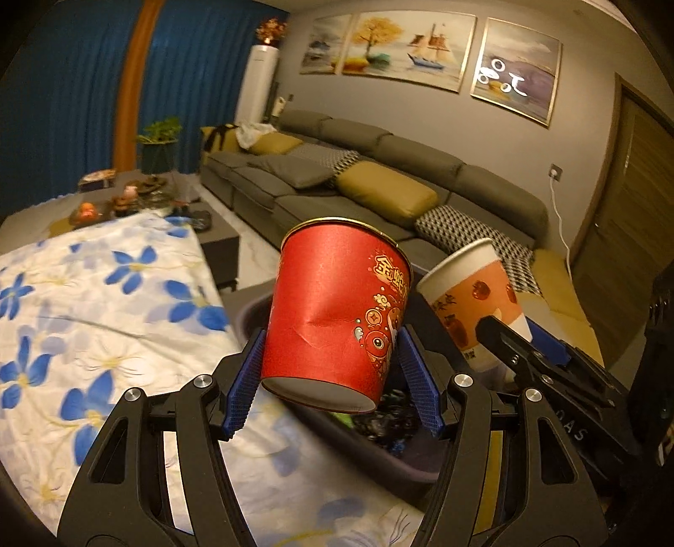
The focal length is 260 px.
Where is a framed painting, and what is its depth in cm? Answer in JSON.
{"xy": [384, 56], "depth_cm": 165.2}
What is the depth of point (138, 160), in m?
2.086
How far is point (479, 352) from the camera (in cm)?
14.8
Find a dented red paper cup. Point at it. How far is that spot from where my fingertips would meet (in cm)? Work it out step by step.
Where the fingertips would meet: pixel (333, 335), depth: about 13.1 cm
Dented red paper cup: pixel (342, 283), depth: about 10.2 cm
Forward = object depth - fingertip depth = 10.2 - 13.1 = -2.9 cm
Right of the fingertips: about 0.4 cm
Down from the fingertips: about -2.9 cm
Distance = sqrt(forward^2 + right^2 + down^2) = sqrt((-2.9)^2 + 0.4^2 + (-2.9)^2) = 4.1 cm
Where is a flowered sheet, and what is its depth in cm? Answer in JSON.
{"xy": [137, 325], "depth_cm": 21.1}
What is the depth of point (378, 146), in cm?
177.1
